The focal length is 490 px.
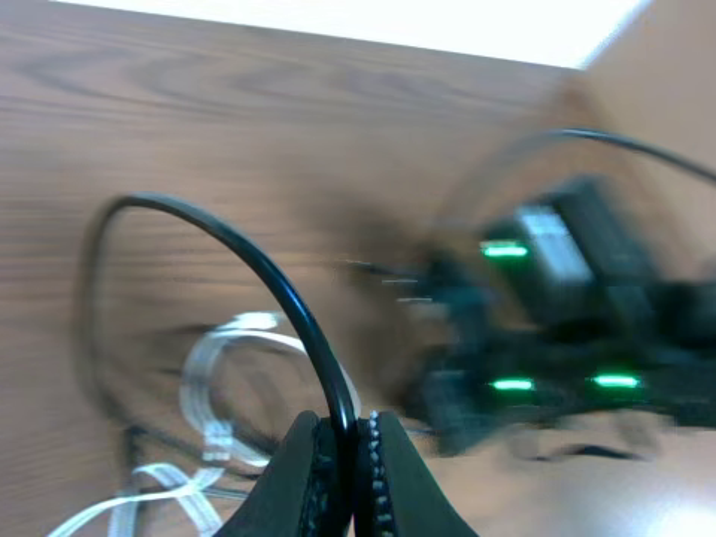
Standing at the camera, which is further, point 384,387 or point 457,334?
point 384,387

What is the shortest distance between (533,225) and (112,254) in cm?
31.1

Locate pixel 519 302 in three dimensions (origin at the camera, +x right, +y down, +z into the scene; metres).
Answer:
(0.084, 0.018, 0.254)

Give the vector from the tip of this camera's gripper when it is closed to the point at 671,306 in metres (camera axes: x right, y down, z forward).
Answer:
(0.154, -0.016, 0.139)

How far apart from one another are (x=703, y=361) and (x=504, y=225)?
102 mm

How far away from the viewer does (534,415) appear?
0.281 meters

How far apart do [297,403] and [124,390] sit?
12.7cm

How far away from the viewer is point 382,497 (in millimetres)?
67

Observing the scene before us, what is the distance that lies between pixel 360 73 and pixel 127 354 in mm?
456

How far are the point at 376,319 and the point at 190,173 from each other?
0.219 m

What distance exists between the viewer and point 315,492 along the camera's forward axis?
0.070m

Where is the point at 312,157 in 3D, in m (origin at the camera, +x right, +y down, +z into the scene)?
(-0.049, -0.119, 0.521)

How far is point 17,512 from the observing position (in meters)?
0.279

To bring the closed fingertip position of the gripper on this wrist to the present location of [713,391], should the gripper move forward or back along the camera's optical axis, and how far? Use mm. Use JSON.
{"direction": "forward", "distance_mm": 96}

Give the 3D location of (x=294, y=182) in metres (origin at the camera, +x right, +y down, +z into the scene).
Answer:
(-0.065, -0.087, 0.493)

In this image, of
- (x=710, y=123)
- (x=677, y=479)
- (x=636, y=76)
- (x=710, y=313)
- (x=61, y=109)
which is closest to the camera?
(x=710, y=313)

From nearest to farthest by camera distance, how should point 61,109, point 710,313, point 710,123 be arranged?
point 710,313 → point 61,109 → point 710,123

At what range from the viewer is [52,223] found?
368 mm

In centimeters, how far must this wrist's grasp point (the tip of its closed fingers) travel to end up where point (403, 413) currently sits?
34.0

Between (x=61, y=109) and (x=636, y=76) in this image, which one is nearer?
(x=61, y=109)

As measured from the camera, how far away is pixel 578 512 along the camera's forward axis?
0.448 metres

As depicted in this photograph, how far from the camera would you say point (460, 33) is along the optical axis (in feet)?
2.424

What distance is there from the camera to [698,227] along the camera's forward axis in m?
0.799

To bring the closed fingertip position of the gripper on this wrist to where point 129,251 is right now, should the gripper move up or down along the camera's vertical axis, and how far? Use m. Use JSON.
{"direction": "up", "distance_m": 0.048}

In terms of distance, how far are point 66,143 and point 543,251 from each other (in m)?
0.389

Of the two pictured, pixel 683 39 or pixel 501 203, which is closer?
pixel 501 203

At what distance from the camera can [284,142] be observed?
1.682 ft
